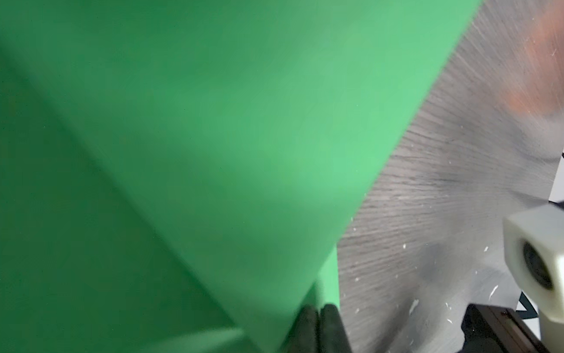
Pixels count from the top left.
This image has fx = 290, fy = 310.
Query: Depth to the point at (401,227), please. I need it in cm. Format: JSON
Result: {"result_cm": 12.9}
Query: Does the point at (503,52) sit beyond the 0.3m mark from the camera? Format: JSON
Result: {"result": false}
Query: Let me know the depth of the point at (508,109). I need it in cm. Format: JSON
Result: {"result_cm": 19.2}
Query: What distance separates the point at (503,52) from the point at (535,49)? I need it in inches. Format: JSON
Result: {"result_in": 3.4}
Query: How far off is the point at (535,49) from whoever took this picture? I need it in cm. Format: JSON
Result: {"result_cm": 20.3}
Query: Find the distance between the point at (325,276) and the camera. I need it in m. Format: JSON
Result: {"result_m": 0.101}
